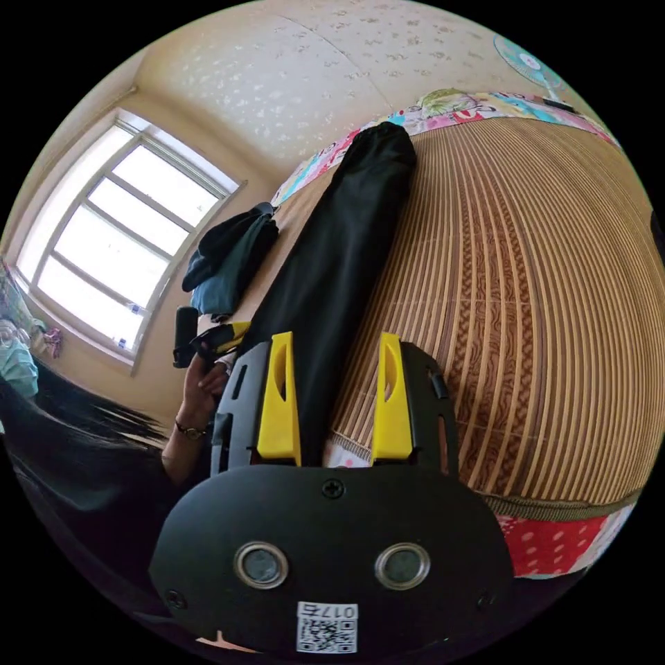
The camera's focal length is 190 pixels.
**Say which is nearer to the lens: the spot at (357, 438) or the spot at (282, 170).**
The spot at (357, 438).

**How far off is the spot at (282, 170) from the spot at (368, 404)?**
200.5cm.

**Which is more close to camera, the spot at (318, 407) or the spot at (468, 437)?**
The spot at (468, 437).

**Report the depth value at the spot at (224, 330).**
30.1cm.

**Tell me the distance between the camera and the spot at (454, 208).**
18.3cm.

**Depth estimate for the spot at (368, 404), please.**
16.0cm.

